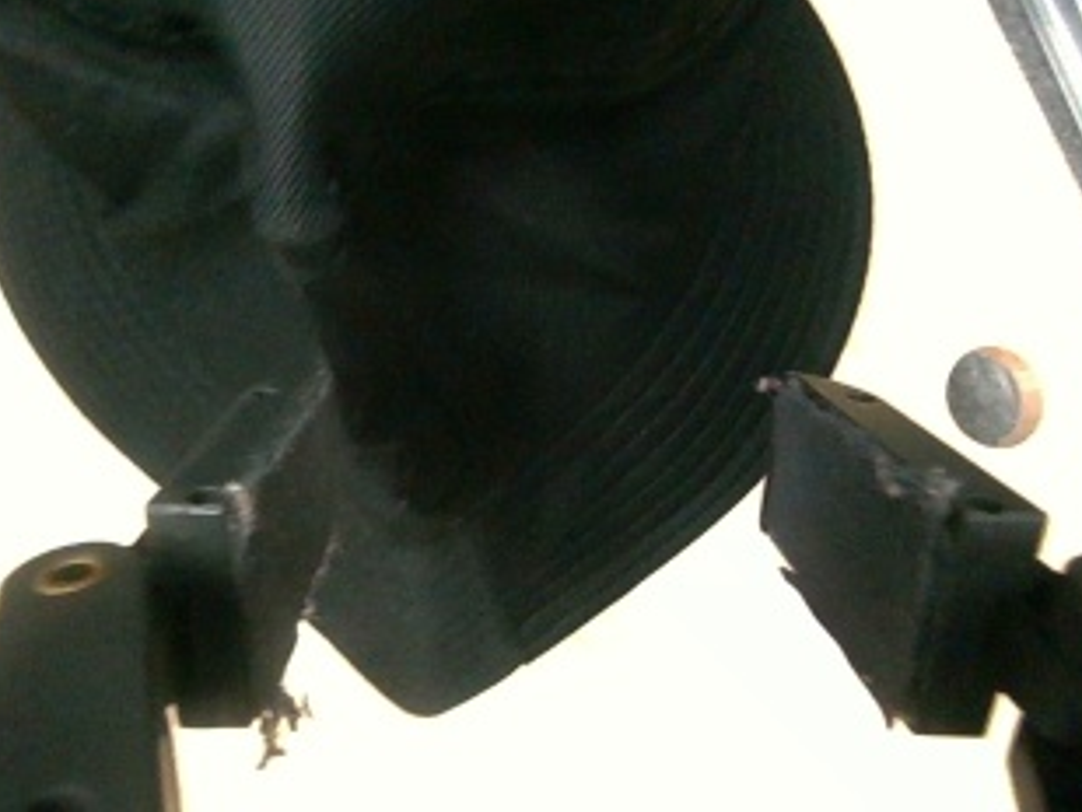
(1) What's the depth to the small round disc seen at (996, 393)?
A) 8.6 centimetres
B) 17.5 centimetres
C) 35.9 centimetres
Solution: C
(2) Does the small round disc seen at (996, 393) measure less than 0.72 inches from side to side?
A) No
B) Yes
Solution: A
